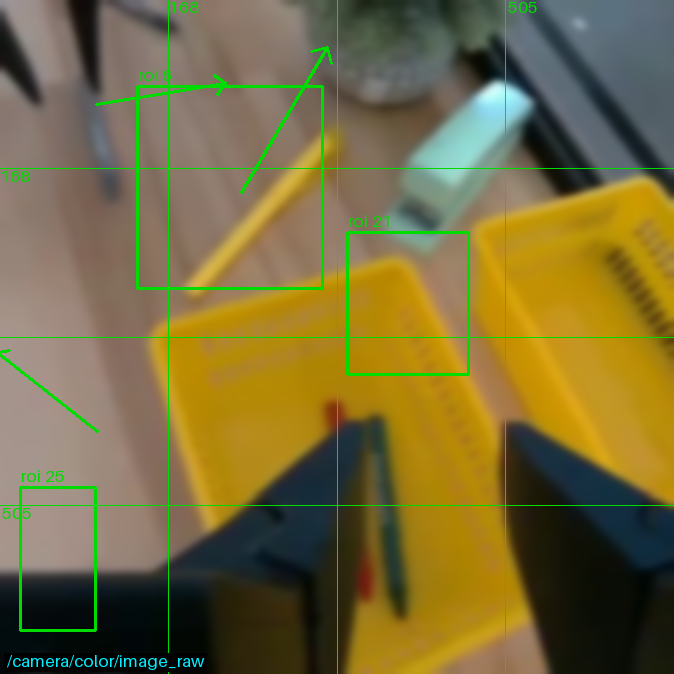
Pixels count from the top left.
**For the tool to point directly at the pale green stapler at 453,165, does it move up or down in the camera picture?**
Up.

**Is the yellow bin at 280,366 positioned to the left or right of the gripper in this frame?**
Left.

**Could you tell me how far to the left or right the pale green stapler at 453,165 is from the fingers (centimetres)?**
Right by 2.3 cm.

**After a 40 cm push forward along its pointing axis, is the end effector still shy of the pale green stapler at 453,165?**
No.

